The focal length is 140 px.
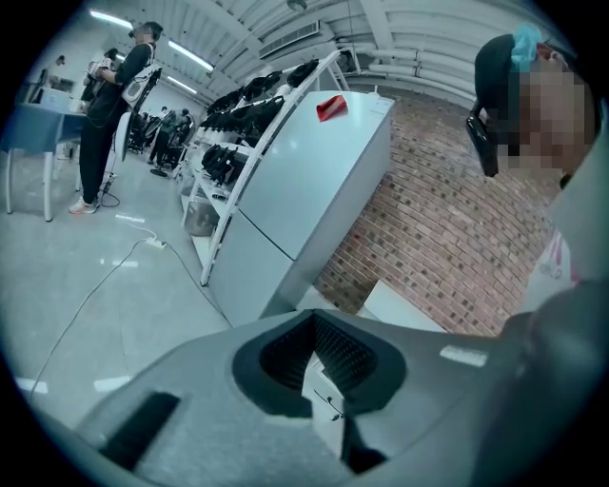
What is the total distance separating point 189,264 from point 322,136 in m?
1.338

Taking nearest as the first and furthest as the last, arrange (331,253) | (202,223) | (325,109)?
(325,109)
(331,253)
(202,223)

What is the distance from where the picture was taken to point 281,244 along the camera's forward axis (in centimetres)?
62.6

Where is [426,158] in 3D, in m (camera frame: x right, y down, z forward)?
(0.909, -0.619, 0.830)

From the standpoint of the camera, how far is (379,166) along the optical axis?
2.482 ft

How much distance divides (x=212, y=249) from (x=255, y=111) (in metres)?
0.928

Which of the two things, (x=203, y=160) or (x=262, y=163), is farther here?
(x=203, y=160)

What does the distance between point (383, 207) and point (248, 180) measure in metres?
0.946

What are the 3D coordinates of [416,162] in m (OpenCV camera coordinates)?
(0.828, -0.589, 0.872)

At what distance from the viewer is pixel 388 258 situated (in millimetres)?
932

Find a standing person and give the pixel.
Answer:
(109,104)

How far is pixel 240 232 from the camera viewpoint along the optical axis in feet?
2.525

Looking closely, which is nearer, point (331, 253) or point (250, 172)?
point (250, 172)

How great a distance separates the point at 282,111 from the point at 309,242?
0.789m

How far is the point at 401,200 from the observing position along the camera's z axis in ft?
3.027

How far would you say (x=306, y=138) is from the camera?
0.615m

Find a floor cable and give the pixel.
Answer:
[104, 277]

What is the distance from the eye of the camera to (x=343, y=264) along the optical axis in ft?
3.570

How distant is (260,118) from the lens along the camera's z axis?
0.668m

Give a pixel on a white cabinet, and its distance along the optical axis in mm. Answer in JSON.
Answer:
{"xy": [304, 181], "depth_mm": 597}
